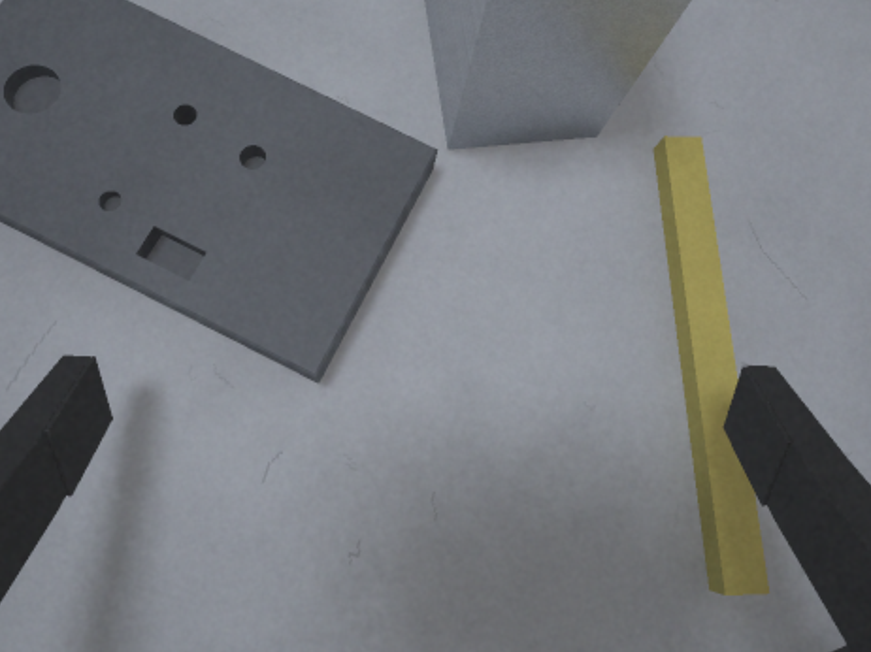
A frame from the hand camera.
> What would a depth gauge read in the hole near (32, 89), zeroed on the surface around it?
0.5 cm
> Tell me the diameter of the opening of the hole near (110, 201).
0.4 cm
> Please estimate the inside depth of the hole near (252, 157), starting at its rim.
0.6 cm
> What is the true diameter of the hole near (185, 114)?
0.5 cm
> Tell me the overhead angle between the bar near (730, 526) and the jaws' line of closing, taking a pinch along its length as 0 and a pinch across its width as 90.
88°
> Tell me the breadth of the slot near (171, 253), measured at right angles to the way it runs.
0.7 cm
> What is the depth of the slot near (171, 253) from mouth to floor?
0.6 cm
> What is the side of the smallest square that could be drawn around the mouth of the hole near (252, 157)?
0.5 cm
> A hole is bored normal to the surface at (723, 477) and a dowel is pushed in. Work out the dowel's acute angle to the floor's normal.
0°
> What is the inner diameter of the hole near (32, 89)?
1.1 cm
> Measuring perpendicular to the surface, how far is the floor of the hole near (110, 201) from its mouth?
0.3 cm
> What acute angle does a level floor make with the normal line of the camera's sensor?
77°
